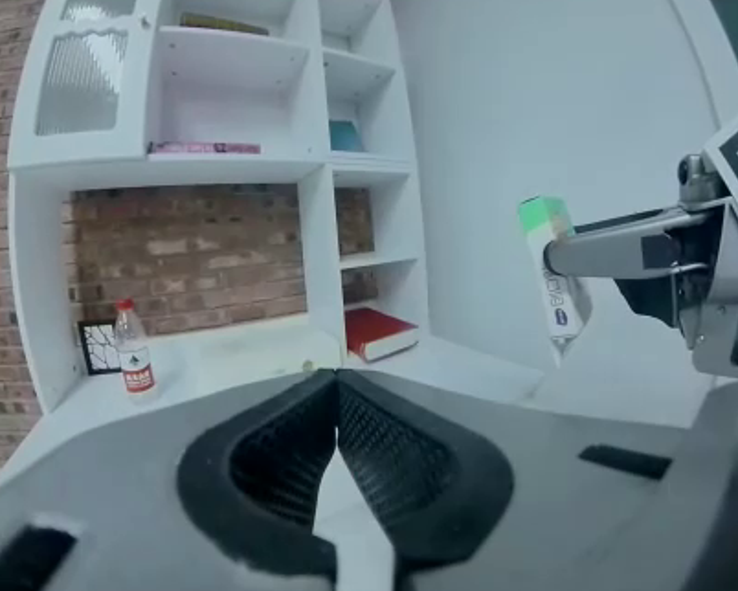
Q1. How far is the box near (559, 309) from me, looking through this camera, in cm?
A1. Looks like 18 centimetres.

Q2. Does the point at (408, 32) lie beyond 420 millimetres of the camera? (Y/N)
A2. Y

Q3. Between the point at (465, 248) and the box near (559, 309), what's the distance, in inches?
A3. About 37 inches apart.

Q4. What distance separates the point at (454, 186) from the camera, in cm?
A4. I'd say 104 centimetres.

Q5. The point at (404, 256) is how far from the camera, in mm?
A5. Close to 779 millimetres.

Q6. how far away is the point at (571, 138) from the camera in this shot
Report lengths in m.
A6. Roughly 0.64 metres from the viewpoint.

